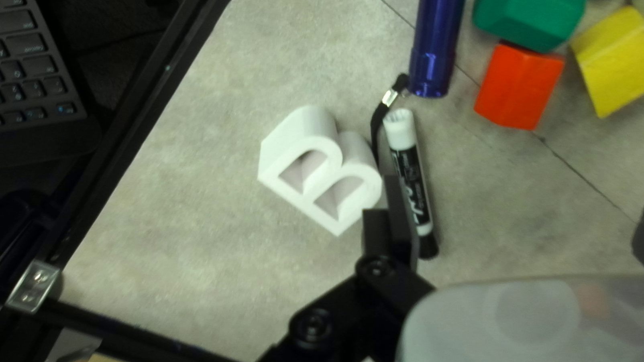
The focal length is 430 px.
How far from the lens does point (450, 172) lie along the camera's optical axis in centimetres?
29.5

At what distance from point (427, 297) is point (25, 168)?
1.671 ft

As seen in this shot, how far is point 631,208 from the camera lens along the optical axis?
0.325 meters

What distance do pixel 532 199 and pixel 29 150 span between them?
47.1 cm

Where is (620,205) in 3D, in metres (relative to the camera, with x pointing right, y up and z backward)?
(0.231, -0.019, -0.322)

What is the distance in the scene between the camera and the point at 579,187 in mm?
309

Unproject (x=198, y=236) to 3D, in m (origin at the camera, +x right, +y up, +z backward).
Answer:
(-0.087, -0.039, -0.308)

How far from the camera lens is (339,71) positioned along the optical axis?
0.820 ft

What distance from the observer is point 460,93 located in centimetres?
26.3

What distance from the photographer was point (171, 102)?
25.3 cm

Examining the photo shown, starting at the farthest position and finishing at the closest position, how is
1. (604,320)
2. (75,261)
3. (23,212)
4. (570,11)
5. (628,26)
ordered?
(23,212)
(75,261)
(628,26)
(570,11)
(604,320)

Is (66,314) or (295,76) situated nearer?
(295,76)

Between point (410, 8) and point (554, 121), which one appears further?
point (554, 121)

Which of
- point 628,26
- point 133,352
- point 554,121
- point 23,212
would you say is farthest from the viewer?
point 23,212

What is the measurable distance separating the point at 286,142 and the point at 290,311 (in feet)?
0.581

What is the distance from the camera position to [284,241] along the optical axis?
12.45 inches

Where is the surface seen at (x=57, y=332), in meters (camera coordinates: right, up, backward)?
(-0.188, -0.108, -0.314)

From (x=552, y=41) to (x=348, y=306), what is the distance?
18.6 centimetres

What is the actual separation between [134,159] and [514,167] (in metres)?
0.252

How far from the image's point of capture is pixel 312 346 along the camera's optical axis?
9.3 cm

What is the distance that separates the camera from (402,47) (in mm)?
245

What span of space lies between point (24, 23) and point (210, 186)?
245 mm

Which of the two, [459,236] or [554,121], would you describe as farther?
[459,236]
